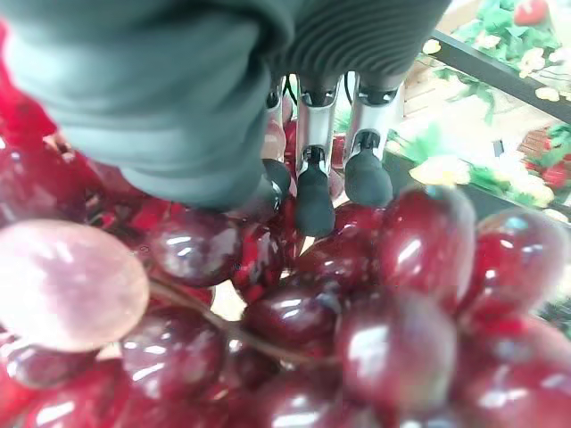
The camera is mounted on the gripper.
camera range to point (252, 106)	64 mm.
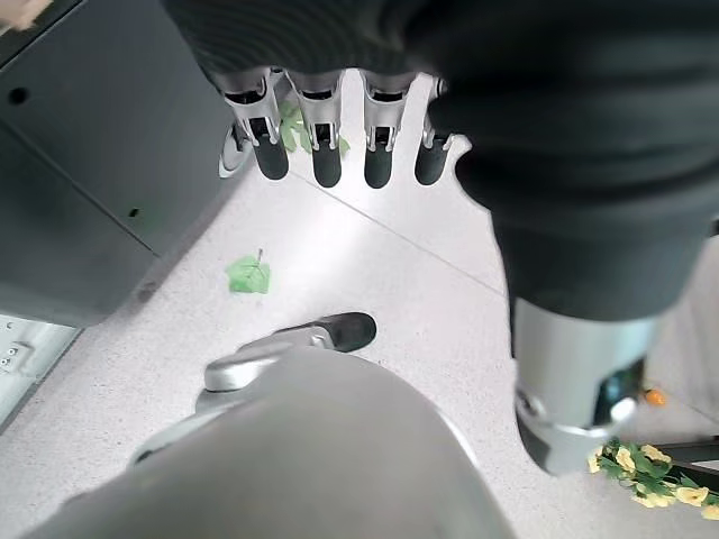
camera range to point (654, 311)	65 mm.
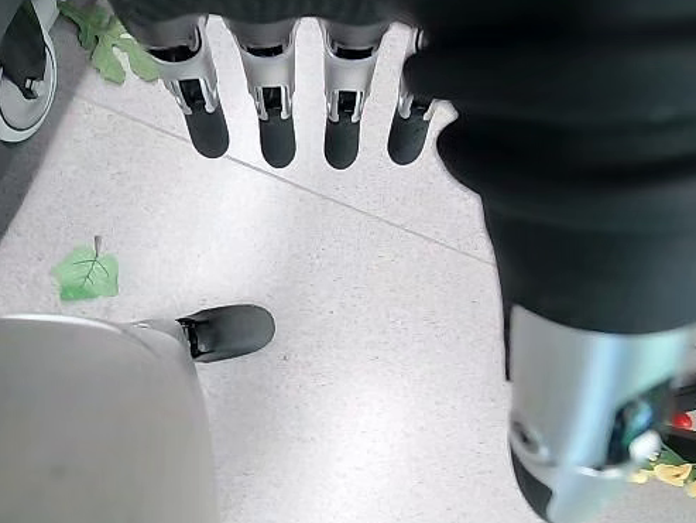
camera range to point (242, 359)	596 mm.
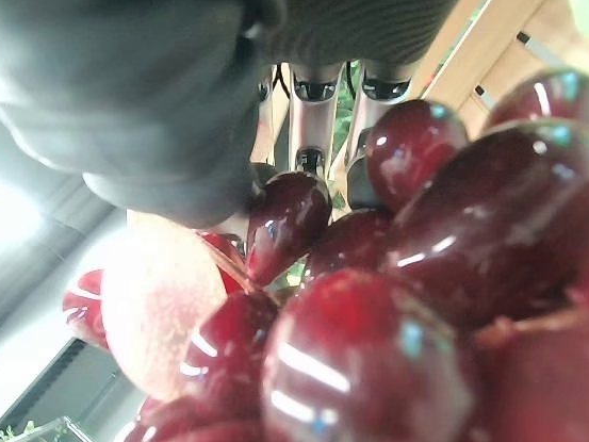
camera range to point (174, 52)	51 mm.
